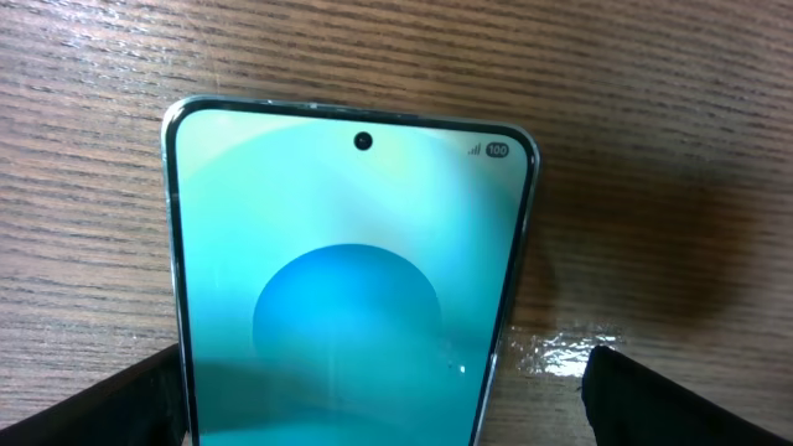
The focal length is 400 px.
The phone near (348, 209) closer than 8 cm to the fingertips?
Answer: Yes
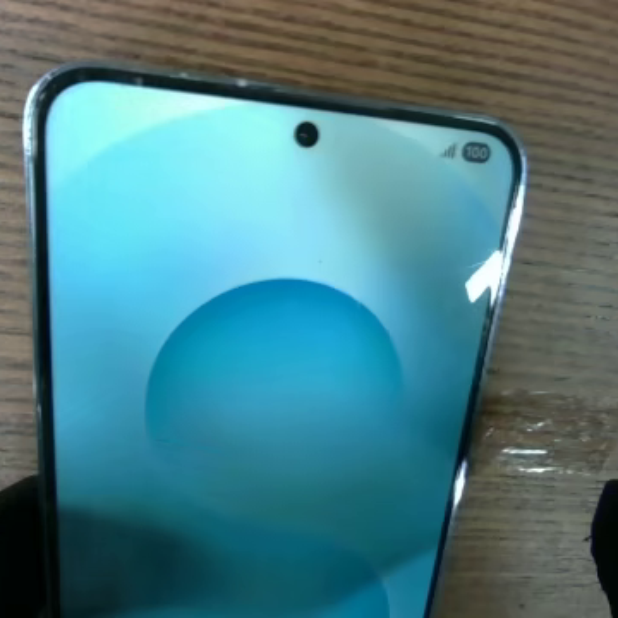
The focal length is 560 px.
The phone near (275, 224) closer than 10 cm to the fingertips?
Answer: Yes
